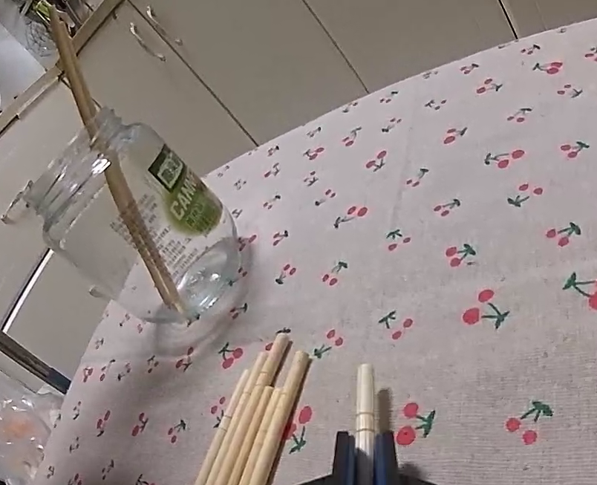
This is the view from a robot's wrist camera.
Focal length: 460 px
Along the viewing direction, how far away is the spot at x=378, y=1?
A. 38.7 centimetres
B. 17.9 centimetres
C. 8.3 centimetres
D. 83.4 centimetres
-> D
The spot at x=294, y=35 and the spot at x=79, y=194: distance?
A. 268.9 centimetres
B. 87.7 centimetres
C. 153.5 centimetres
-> B
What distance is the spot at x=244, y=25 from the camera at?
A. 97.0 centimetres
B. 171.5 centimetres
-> A
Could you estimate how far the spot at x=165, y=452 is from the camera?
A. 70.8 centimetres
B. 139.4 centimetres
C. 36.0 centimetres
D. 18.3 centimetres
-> D
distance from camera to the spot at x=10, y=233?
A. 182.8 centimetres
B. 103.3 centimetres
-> B
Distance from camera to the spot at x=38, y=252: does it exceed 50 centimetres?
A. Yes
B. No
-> A
